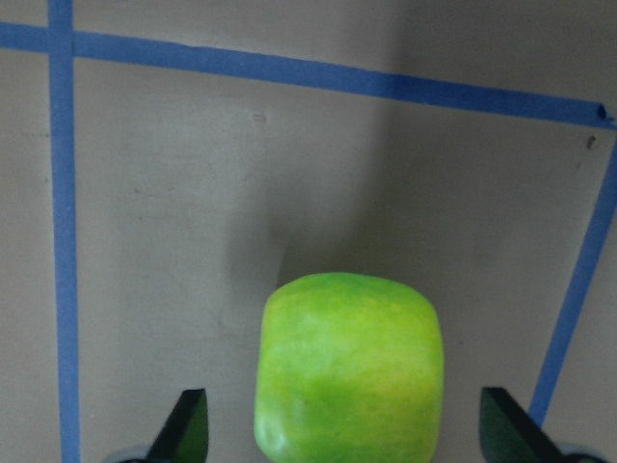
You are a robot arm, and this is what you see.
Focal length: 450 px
**Question:** depth from camera for the point at (329,240)
[inches] Number only.
**Answer:** 7.9

**Question:** is the point at (446,177) nearer to camera compared to the point at (191,435)
Reply YES or NO.
**Answer:** NO

**Question:** What's the length of the vector from the point at (587,165) to the point at (191,435)? [inches] Number only.
**Answer:** 7.4

**Question:** How far does the camera sit from the point at (86,213)? [inches] Number only.
**Answer:** 7.6

**Question:** What is the distance between the camera and the point at (431,351)? [inches] Number only.
**Answer:** 6.3

**Question:** Distance of the point at (587,165) from the lens? [inches] Number only.
**Answer:** 7.5

**Question:** If I'm looking through this camera, how far away is the point at (438,96)? [inches] Number only.
**Answer:** 7.1

